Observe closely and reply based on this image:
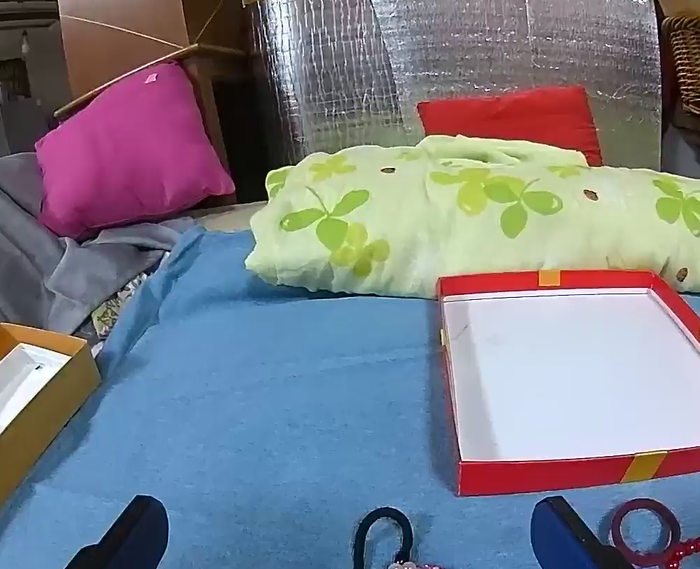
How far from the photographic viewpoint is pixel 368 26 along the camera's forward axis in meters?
0.92

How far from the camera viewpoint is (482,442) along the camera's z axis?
0.27 m

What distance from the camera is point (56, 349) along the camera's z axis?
1.429 ft

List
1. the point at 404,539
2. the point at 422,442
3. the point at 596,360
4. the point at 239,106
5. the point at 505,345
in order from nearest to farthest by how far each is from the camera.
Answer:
the point at 404,539 < the point at 422,442 < the point at 596,360 < the point at 505,345 < the point at 239,106

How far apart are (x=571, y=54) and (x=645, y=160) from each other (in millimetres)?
318

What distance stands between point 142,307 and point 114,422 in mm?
228

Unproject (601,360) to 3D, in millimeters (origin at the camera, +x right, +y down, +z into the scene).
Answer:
(222, 57, 328)

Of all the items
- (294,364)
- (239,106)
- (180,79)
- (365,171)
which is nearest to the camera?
(294,364)

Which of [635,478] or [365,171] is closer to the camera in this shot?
[635,478]

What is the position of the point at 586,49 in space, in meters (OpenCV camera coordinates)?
(0.564, -0.616, 0.825)

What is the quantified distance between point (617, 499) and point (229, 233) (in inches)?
25.20

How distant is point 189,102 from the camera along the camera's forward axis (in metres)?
0.80

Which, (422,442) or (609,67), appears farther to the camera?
(609,67)

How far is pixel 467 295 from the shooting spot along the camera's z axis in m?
0.46

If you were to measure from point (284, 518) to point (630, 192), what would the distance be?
50.3 cm

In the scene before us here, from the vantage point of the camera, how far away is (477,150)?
0.78 meters

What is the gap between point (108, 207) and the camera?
699mm

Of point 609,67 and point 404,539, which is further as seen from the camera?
point 609,67

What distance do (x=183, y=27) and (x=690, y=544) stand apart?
1.13 metres

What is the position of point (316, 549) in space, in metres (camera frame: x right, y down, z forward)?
(-0.020, 0.155, 0.218)

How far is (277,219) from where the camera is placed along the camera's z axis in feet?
1.74

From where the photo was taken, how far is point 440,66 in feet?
3.10

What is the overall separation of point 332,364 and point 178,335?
232mm
